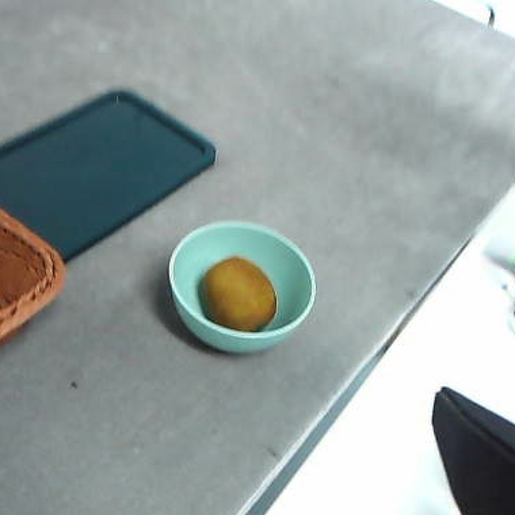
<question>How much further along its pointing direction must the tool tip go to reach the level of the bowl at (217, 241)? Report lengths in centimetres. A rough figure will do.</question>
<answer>41 cm</answer>
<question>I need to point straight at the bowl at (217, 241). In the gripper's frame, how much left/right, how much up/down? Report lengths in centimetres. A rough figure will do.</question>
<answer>1 cm right / 10 cm down</answer>
